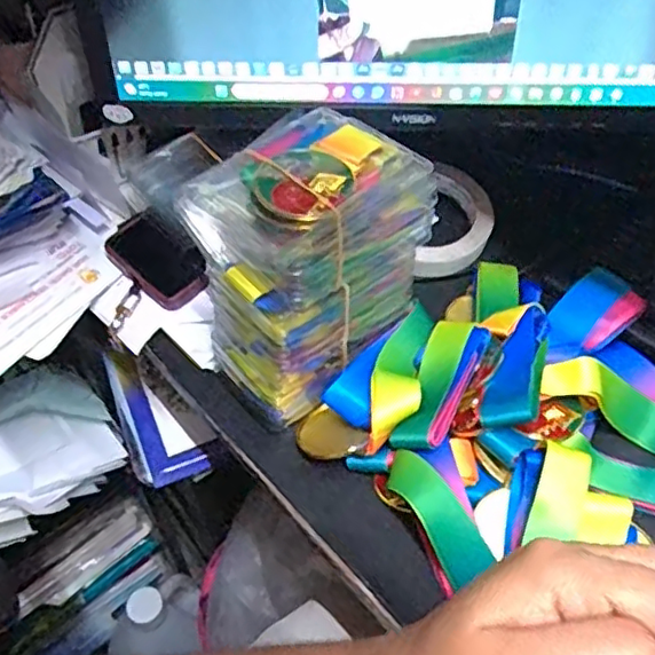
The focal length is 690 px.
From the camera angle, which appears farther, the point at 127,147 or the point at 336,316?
the point at 127,147

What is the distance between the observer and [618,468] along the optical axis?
14.75 inches

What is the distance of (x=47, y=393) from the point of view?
0.608 metres

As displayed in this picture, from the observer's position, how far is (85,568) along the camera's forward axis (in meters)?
0.804

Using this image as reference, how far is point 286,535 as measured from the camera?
0.534 meters

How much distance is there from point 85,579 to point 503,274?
2.014ft

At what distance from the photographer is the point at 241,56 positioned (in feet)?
1.521

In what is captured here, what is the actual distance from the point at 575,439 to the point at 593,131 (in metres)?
0.226

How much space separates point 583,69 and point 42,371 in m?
0.503

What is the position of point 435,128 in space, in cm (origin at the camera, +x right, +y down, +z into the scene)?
(7.5, -13.7, 47.5)

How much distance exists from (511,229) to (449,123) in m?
0.091

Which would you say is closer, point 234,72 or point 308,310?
point 308,310

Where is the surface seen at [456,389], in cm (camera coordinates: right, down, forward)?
(7.2, 3.5, 38.3)

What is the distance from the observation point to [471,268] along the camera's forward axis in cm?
50.2

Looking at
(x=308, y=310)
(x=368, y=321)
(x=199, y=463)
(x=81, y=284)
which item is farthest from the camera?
(x=199, y=463)

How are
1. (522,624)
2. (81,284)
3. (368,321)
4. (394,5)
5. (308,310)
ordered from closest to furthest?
(522,624) < (308,310) < (368,321) < (394,5) < (81,284)

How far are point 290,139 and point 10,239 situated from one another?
24.3 cm

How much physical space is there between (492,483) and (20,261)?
1.181ft

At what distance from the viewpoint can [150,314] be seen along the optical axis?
476 mm

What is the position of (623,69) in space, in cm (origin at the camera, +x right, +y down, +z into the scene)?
(19.2, -16.7, 44.7)

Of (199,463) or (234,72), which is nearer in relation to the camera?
(234,72)

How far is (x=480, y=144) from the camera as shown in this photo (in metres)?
0.483

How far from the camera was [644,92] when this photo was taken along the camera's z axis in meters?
0.457
